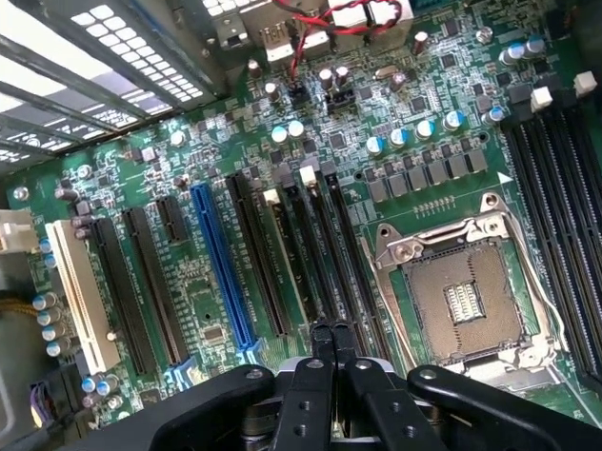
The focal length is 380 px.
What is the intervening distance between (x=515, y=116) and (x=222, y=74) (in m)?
0.149

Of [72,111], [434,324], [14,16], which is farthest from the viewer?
[434,324]

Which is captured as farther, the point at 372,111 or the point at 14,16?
the point at 372,111

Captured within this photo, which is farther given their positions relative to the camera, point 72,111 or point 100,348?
point 100,348

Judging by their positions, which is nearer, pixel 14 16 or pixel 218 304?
pixel 14 16

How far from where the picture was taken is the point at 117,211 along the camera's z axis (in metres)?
0.213

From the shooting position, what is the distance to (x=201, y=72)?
0.173 metres

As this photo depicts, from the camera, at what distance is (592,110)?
18.8 centimetres

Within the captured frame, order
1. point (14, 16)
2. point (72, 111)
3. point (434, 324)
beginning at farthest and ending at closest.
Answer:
1. point (434, 324)
2. point (72, 111)
3. point (14, 16)

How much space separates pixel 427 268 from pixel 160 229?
5.79 inches

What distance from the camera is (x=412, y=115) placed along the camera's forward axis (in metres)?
0.196

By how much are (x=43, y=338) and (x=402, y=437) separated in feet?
0.736

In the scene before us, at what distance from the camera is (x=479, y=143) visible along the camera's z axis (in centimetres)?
19.3

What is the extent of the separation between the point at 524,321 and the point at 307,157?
0.464 feet

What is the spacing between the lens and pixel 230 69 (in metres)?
0.207

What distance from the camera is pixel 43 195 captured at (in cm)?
21.7

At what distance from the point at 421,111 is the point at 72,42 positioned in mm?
156

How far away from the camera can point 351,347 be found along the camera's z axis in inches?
5.15

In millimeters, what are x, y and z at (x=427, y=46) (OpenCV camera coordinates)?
(66, -94, 195)

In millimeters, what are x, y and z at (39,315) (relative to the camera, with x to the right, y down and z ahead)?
(-148, 51, 209)

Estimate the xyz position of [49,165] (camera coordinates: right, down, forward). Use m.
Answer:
(-0.147, -0.035, 0.216)

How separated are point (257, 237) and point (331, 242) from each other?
0.038 metres

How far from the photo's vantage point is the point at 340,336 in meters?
0.140
